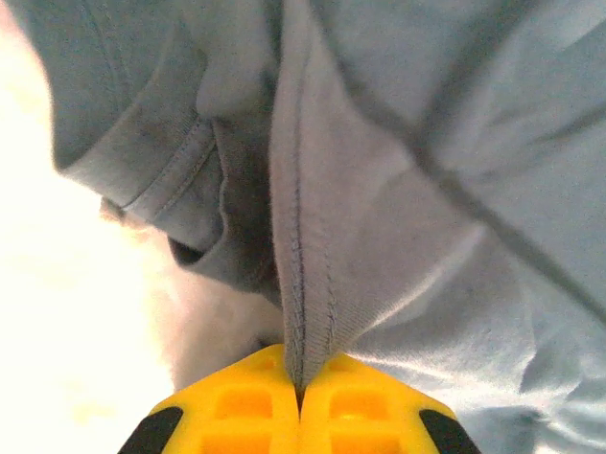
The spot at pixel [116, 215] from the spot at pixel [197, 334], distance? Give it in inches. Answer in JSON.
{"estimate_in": 2.6}
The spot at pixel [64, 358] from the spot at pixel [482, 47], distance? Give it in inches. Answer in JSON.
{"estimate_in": 9.6}
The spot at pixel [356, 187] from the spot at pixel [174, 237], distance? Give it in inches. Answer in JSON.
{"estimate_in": 3.2}
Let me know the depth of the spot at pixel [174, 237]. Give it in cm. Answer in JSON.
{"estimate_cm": 15.1}
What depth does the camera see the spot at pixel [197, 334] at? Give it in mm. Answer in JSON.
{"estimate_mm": 175}
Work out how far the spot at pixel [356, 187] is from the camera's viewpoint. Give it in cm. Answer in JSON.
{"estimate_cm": 17.0}
